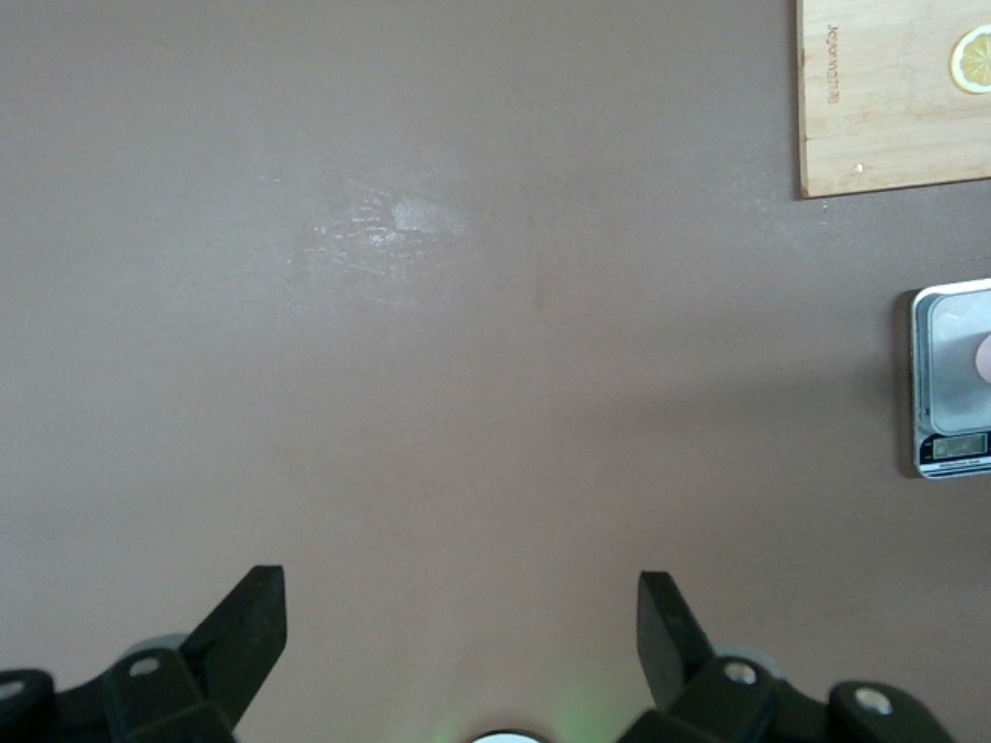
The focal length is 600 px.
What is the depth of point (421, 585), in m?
0.682
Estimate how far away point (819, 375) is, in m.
0.632
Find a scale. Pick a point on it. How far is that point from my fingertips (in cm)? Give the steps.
Where the fingertips would meet: pixel (462, 604), depth ≈ 16.4 cm
Scale: pixel (945, 362), depth ≈ 59.0 cm
Ahead = object depth − fingertip depth = 59.0 − 16.4 = 42.6 cm
Right of the fingertips ≈ 45.2 cm
Down from the fingertips ≈ -7.7 cm
Distance = √(ahead² + right² + down²) = √(42.6² + 45.2² + (-7.7)²) = 62.6 cm
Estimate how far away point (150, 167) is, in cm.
60.7
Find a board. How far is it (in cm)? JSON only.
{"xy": [884, 93], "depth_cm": 57.1}
